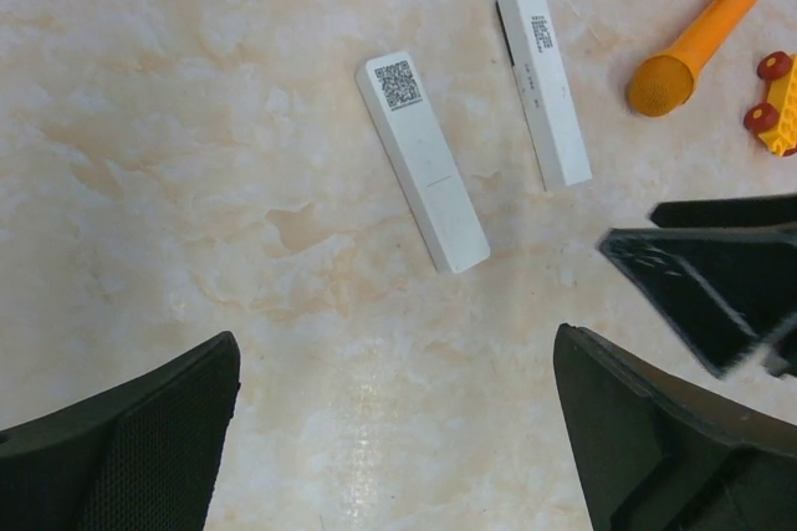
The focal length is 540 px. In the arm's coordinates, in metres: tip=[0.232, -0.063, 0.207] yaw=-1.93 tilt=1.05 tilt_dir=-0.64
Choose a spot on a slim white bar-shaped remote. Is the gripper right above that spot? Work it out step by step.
Slim white bar-shaped remote: pixel (389, 81)
Where the gripper would land: (263, 337)
Error right in the picture ≈ 0.069 m
Error up in the picture ≈ 0.165 m
Picture right, in the arm's axes = (cos(yaw), sin(yaw)) = (cos(-1.93), sin(-1.93)) = (-0.352, -0.936)
Picture up, in the arm's axes = (-sin(yaw), cos(yaw)) = (0.936, -0.352)
Move = error right * picture right + error up * picture up = 0.069 * (-0.352, -0.936) + 0.165 * (0.936, -0.352) = (0.130, -0.123) m
Target = tip + move = (0.232, -0.063) + (0.130, -0.123) = (0.362, -0.186) m
Distance to move = sqrt(0.130^2 + (-0.123)^2) = 0.179 m
Lined up (within 0.02 m)? 0.179 >= 0.02, so no
